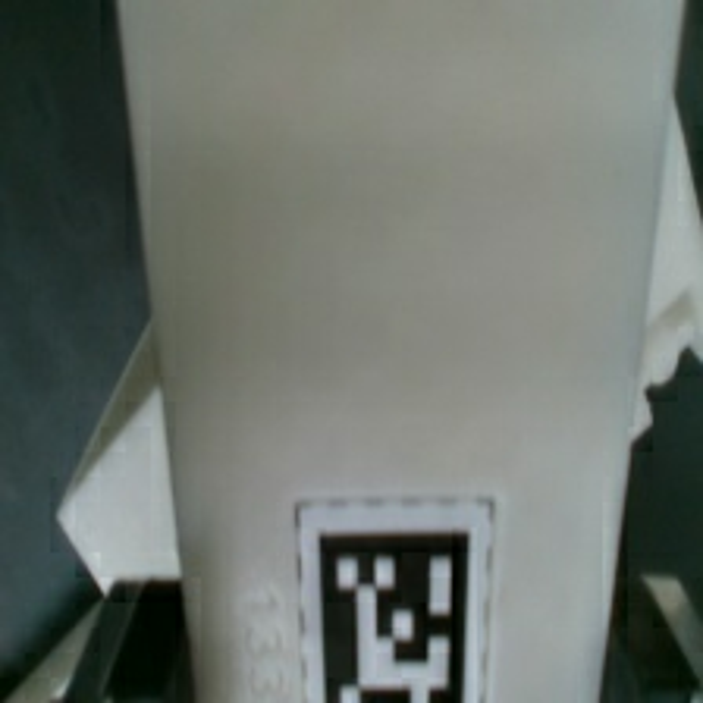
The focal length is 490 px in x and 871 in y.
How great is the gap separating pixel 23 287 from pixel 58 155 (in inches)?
1.64

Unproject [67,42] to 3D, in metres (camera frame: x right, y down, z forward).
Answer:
(-0.119, -0.071, 0.205)

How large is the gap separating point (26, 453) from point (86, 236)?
7.7cm

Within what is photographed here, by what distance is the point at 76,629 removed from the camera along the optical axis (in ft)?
0.907

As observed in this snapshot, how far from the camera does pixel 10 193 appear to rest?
21.9cm

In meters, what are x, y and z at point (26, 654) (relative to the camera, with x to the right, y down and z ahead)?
(-0.187, 0.098, 0.280)

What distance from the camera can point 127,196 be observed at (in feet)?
0.725

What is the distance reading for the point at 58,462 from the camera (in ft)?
0.826

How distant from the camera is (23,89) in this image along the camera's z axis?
0.686 feet

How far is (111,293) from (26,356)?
0.154 ft

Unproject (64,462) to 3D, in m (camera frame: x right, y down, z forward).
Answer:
(-0.148, 0.033, 0.252)

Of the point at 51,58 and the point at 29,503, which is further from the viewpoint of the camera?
the point at 29,503

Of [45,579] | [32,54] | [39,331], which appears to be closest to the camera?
[32,54]

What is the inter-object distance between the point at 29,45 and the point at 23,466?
11.9cm

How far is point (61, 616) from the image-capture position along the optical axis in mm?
275

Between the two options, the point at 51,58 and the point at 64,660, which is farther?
the point at 64,660

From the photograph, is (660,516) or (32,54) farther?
(660,516)

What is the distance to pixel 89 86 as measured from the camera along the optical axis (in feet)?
0.688

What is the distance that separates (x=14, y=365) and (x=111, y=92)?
0.308 feet

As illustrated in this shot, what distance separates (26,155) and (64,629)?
0.150 meters

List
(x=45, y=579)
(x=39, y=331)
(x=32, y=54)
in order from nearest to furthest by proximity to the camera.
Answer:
(x=32, y=54) → (x=39, y=331) → (x=45, y=579)

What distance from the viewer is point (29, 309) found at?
0.761ft

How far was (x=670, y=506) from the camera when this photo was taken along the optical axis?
0.268 metres
